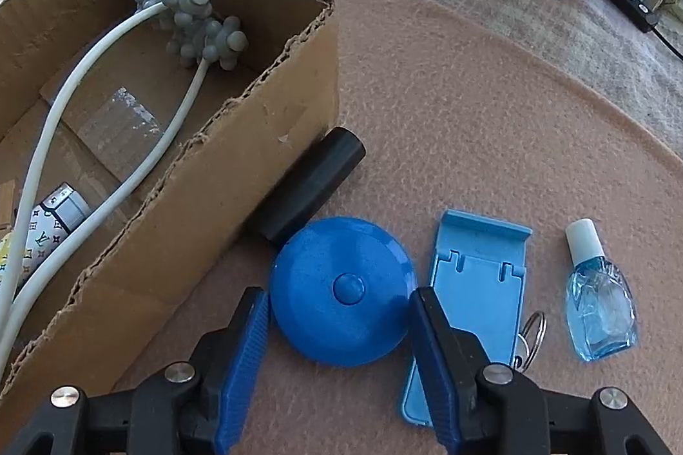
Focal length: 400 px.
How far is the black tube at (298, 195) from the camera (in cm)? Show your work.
True size ≈ 5.2 cm
Edge pixels: (261, 239), (353, 133)
Apparent size = √((353 - 261)² + (239 - 133)²) = 140 px
Depth = focal length · true size / apparent size = 400 · 5.2 / 140 = 14.9 cm
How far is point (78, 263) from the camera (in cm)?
13.8
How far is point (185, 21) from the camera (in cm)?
13.6
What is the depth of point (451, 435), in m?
0.065
